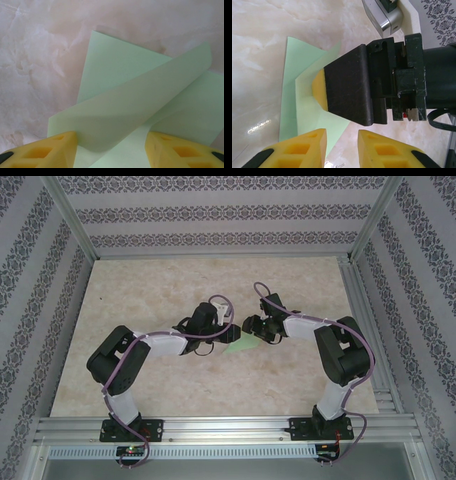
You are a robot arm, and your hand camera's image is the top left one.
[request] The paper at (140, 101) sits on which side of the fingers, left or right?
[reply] right
